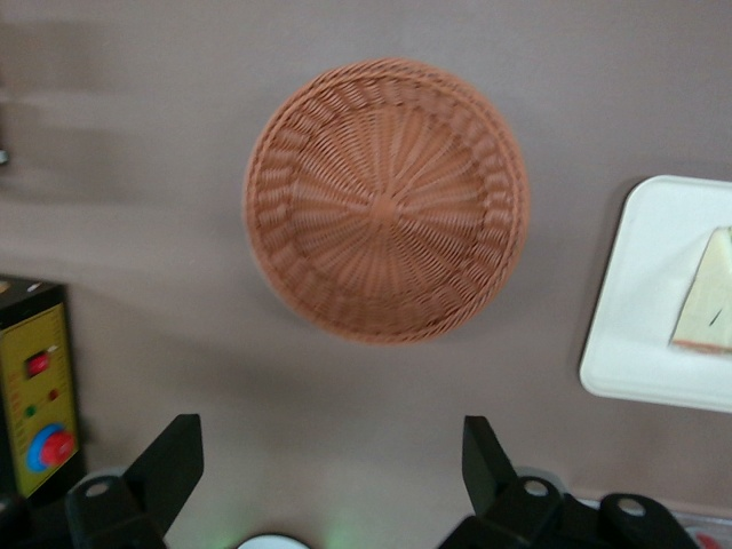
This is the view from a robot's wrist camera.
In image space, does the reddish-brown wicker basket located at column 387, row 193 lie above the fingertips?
Yes.
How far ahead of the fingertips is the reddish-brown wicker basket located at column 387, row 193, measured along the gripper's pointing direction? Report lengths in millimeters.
Still 348 mm.
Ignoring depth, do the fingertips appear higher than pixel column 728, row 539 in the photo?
Yes.
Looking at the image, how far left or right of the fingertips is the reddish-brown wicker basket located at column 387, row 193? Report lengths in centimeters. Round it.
Probably 3 cm to the right.
